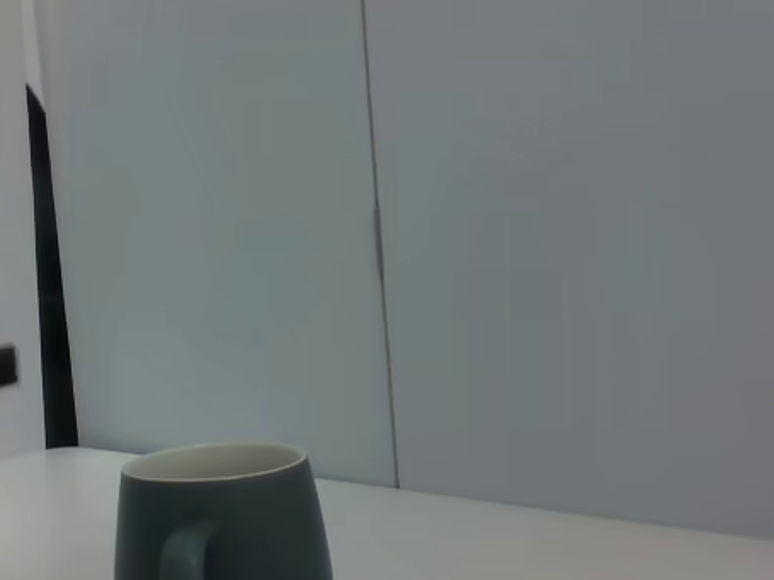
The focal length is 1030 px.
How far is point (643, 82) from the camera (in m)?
0.575
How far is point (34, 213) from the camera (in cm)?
97.3
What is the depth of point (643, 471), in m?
0.600
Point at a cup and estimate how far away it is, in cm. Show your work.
Position in the image: (221, 570)
Edge pixels: (116, 570), (330, 570)
Size in pixels = 330 - 116 = 214 px
Real size ~ 8.6 cm
Depth = focal length * real size / size in pixels = 1030 * 8.6 / 214 = 41.4 cm
